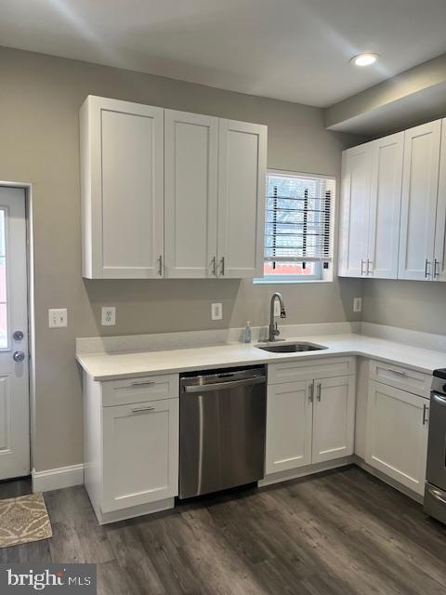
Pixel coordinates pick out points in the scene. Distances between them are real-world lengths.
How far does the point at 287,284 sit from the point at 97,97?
6.42 ft

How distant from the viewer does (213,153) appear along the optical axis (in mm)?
2949

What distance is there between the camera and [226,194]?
9.91ft

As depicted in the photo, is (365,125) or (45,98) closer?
(45,98)

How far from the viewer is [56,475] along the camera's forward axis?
9.79 feet

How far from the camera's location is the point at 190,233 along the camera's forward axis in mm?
2932

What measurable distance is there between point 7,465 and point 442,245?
3224mm

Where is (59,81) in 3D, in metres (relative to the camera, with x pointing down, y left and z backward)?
(-1.34, 1.02, -2.81)

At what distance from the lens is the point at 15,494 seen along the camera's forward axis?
114 inches

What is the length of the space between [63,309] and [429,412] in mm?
2348

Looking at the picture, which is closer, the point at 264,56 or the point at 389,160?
the point at 264,56

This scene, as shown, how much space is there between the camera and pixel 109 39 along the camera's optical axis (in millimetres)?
2572

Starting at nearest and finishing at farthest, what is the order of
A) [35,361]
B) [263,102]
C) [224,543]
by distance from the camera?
[224,543] < [35,361] < [263,102]

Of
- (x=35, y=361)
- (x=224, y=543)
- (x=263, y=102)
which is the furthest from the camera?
(x=263, y=102)

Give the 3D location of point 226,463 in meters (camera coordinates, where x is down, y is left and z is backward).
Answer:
(1.04, -0.02, -2.85)

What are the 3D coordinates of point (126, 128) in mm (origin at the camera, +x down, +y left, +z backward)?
(-998, 569, -2686)

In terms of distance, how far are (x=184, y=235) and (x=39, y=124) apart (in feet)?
3.64

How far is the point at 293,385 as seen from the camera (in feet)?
9.99

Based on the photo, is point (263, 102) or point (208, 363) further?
point (263, 102)

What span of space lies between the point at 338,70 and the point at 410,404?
219cm

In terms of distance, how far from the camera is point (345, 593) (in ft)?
6.82

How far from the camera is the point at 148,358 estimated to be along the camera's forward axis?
2869 mm

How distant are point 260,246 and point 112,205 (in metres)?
1.05
